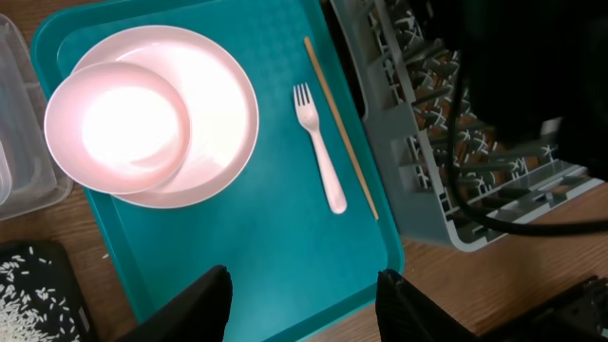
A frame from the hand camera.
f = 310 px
Q1. Please tell me the depth of the spot at pixel [446, 142] as seen from the camera.
Options: 765 millimetres | 385 millimetres
A1. 385 millimetres

Q2. Find the distance between the spot at pixel [273, 138] and the camera.
Options: 1566 millimetres | 360 millimetres | 751 millimetres
A2. 360 millimetres

Q3. which one is more distant the spot at pixel [372, 175] or the spot at pixel [389, 76]
Options: the spot at pixel [372, 175] | the spot at pixel [389, 76]
A3. the spot at pixel [372, 175]

Q4. How much distance separates the camera from the spot at pixel [187, 123]?
Options: 36 millimetres | 74 millimetres | 155 millimetres | 323 millimetres
A4. 323 millimetres

Q5. Camera-to-spot at pixel [132, 99] range?
Options: 311 millimetres | 512 millimetres
A5. 311 millimetres

Q6. How far does the spot at pixel [46, 265] lie from the point of view of this shot?
Options: 1302 millimetres | 614 millimetres | 290 millimetres
A6. 290 millimetres

